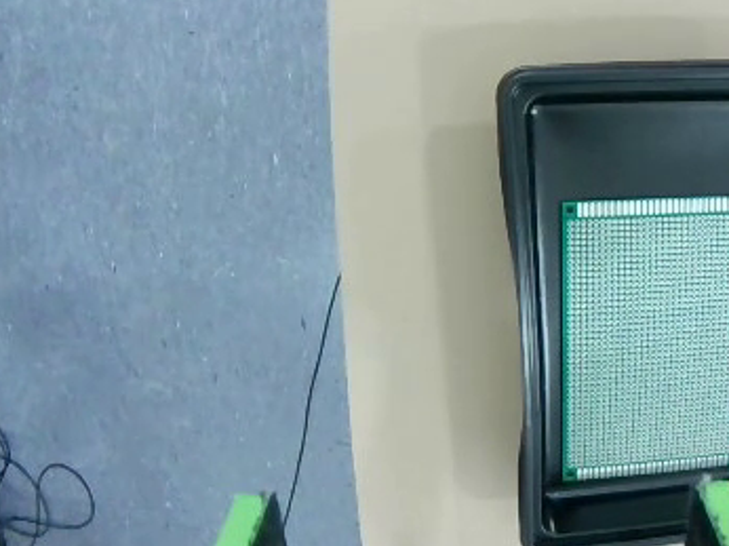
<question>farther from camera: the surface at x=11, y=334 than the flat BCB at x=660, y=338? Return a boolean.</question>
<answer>true</answer>
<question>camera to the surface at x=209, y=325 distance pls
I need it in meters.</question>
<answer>Approximately 1.293 m.</answer>
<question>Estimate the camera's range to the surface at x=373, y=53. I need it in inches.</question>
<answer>Looks like 10.3 in.</answer>
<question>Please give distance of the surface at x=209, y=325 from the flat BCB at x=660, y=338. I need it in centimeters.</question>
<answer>Approximately 108.5 cm.</answer>
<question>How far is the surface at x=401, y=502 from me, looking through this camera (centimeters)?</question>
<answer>Around 30.2 cm.</answer>
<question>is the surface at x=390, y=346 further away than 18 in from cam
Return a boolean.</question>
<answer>false</answer>
